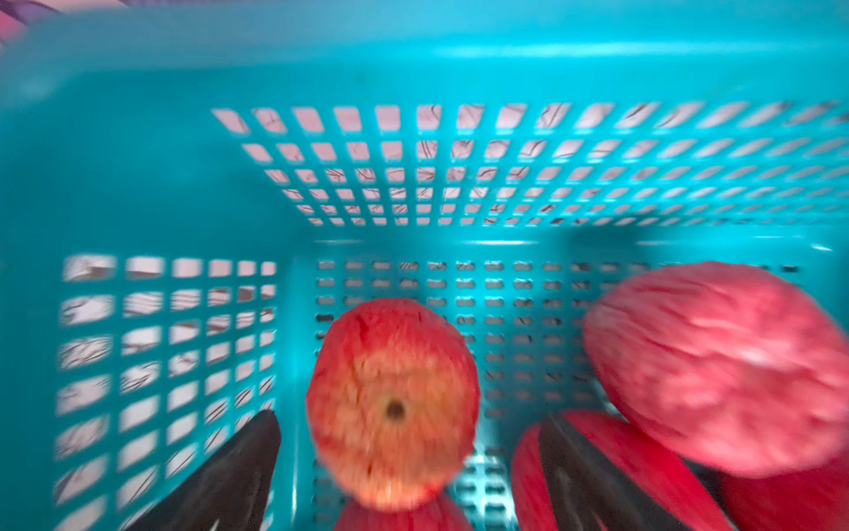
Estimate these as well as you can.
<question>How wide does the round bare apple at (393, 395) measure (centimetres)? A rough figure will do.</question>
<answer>6 cm</answer>
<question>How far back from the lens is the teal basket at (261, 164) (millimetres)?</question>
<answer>102 mm</answer>
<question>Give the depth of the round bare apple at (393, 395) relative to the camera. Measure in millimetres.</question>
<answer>97 mm</answer>
